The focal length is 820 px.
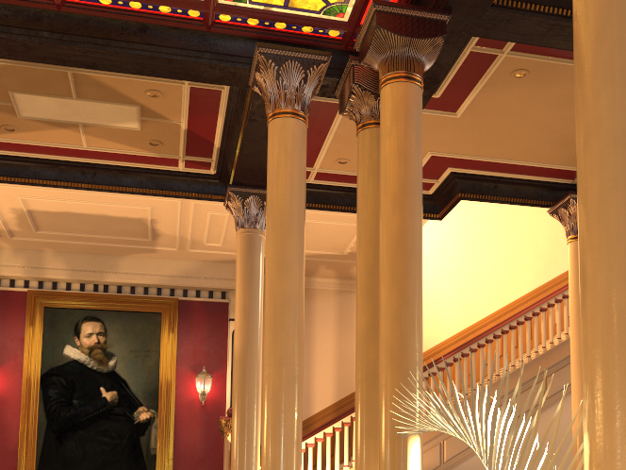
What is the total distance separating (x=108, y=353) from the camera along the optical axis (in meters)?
14.7

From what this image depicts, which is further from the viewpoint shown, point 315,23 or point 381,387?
point 315,23

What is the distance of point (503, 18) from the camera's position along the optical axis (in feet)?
23.7

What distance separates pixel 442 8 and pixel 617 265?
19.3ft

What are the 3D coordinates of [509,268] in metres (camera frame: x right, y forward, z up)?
(4.04, 16.88, -0.66)

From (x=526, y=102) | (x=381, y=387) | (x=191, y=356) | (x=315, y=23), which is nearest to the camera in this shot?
(x=381, y=387)

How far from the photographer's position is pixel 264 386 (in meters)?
6.99

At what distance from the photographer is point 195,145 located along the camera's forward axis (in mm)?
10380

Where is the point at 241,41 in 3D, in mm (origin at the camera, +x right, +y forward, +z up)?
(-653, 8063, 1701)

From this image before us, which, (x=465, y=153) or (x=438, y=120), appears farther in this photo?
(x=465, y=153)

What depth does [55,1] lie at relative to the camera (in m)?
7.67

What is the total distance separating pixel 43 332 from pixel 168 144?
5.82 meters

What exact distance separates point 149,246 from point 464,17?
844 centimetres

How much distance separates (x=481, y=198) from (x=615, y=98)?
9507mm

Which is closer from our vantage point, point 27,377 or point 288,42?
point 288,42

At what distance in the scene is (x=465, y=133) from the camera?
9.88 meters

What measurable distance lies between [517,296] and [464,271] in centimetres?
124

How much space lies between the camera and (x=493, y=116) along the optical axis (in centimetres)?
947

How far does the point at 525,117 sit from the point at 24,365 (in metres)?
9.43

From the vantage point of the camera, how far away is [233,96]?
9.13m

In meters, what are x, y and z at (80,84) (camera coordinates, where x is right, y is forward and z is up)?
(-2.37, 9.10, 1.46)

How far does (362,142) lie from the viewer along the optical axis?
25.7 ft

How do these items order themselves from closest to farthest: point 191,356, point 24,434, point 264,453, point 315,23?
point 264,453 → point 315,23 → point 24,434 → point 191,356
